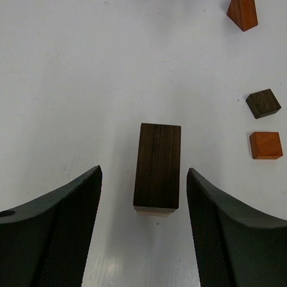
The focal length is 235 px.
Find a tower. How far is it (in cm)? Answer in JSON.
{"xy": [158, 170], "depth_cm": 15.8}
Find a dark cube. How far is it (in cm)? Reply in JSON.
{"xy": [263, 103], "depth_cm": 28.6}
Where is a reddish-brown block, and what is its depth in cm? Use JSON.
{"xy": [242, 13], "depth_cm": 33.5}
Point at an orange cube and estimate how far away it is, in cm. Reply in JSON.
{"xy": [266, 145], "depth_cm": 26.6}
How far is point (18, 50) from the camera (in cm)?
32.0
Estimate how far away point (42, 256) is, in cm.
7.3
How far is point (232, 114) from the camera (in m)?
0.295
